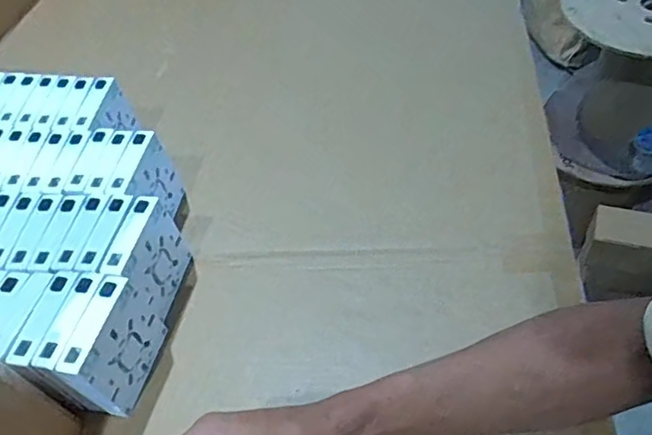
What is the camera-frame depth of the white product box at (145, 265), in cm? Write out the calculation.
Edges: (138, 196), (165, 319)
Physical span across the line of sight ~ 11.5 cm
Span in pixels = sqrt((165 - 138)**2 + (319 - 196)**2) = 126 px
Focal length ~ 540 px
Depth = focal length * physical span / span in pixels = 540 * 11.5 / 126 = 49.3 cm
